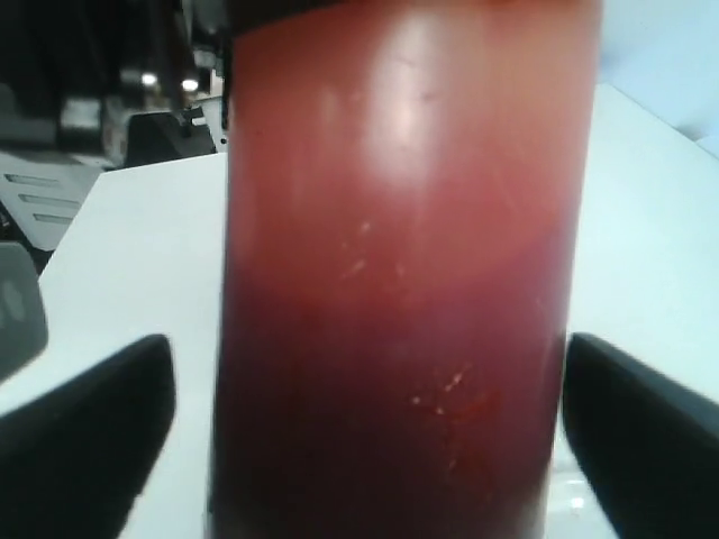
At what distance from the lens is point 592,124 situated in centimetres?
65.8

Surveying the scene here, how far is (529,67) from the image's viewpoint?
85 millimetres

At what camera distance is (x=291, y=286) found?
88mm

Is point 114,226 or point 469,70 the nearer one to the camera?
point 469,70

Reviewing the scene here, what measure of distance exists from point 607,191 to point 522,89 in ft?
1.66

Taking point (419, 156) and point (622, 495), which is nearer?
point (419, 156)

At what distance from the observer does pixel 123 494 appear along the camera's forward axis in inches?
4.03

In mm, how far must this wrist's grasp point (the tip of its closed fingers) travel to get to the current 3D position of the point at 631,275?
386

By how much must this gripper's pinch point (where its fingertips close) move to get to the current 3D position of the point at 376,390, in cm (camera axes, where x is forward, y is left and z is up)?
(-3.4, -0.1, 1.1)

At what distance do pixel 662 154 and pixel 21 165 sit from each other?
1.66m

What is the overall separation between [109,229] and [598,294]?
1.646 ft

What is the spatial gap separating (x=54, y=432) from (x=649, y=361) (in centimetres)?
10.3

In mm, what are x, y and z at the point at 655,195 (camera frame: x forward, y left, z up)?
(524, -279, 48)

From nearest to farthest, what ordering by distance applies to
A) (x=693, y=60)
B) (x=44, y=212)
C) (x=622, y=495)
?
1. (x=622, y=495)
2. (x=693, y=60)
3. (x=44, y=212)

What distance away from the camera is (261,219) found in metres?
0.09

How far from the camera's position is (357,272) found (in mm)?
85

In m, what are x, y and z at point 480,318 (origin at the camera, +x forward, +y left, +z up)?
(0.088, -0.019, -0.011)

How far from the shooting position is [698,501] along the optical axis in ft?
0.28

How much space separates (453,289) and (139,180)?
696 mm

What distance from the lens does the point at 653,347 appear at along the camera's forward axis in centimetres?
38.0

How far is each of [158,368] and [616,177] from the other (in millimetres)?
541

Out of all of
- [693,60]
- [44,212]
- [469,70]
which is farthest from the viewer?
[44,212]

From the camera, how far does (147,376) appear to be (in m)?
0.12

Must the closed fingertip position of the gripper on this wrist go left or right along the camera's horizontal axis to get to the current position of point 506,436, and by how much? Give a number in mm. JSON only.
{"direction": "right", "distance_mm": 23}

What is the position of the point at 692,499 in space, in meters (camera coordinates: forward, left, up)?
(0.087, -0.052, -0.040)

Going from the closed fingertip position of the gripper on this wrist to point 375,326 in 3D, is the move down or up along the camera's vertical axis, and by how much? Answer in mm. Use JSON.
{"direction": "up", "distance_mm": 21}

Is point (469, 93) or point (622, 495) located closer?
point (469, 93)
